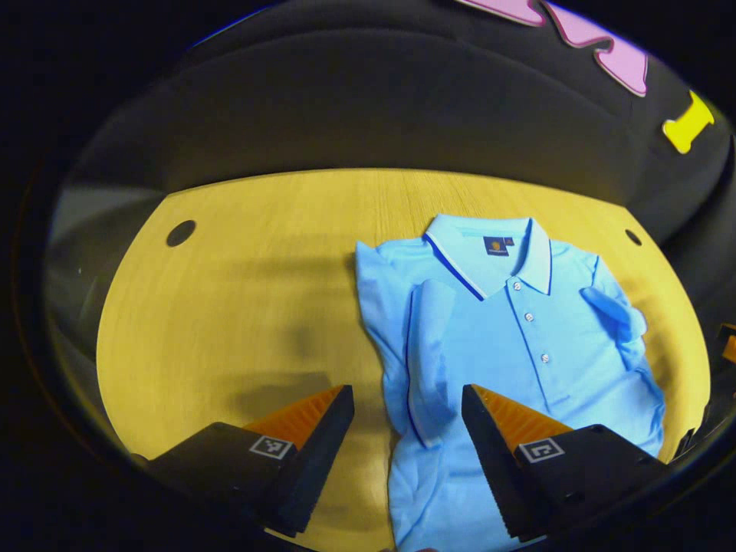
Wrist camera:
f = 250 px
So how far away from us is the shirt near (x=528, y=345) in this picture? 17.7 cm.
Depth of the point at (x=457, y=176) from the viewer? 34.4 cm.
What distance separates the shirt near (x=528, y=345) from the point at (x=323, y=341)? 18.0 cm.
